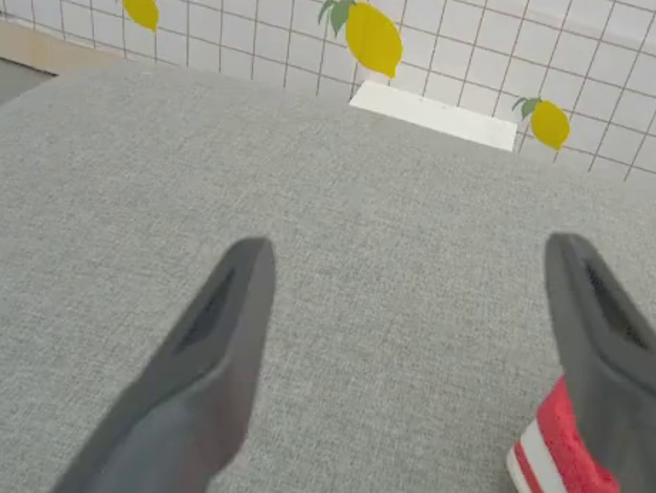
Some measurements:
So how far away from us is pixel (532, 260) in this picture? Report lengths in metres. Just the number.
0.321
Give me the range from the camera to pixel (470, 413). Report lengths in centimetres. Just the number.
24.6
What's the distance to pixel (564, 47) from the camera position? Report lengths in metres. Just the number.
0.827
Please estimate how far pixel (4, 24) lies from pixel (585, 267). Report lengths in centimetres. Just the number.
114.2
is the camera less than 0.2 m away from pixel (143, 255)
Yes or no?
no
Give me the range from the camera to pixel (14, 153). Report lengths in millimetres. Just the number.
359
